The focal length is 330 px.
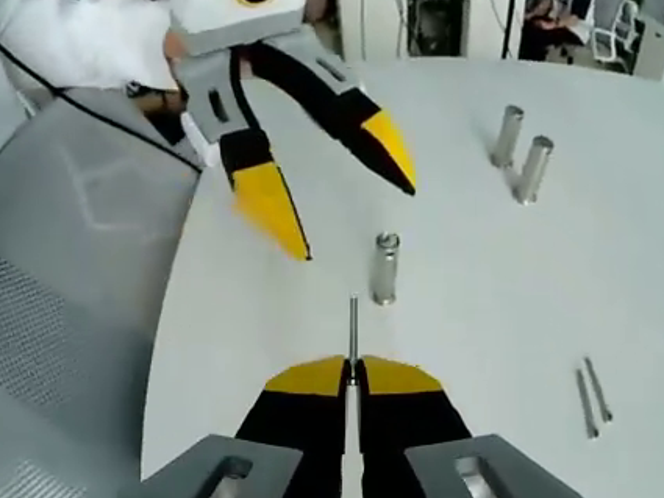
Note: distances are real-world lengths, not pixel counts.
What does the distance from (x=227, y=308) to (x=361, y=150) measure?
149 millimetres

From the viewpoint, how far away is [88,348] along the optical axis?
201mm

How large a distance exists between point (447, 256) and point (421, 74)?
0.344 meters

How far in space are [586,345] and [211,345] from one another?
269 mm

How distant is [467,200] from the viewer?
0.278 meters

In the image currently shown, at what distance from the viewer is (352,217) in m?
0.279

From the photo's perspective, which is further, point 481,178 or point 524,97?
point 524,97

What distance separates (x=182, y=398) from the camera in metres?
0.193

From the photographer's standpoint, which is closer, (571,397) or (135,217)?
(571,397)

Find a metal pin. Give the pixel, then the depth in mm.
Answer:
(385,266), 191 mm

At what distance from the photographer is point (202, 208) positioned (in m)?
0.305

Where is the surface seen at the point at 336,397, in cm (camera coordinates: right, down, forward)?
(0.1, 4.1, 8.4)

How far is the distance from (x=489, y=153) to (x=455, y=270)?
161mm

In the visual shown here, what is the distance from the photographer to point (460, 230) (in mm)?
259

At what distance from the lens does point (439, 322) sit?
0.214 meters

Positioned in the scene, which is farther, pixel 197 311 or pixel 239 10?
pixel 197 311

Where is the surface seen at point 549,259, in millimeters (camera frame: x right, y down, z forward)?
(177, 14, 230)

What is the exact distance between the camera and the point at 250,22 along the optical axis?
0.148 m
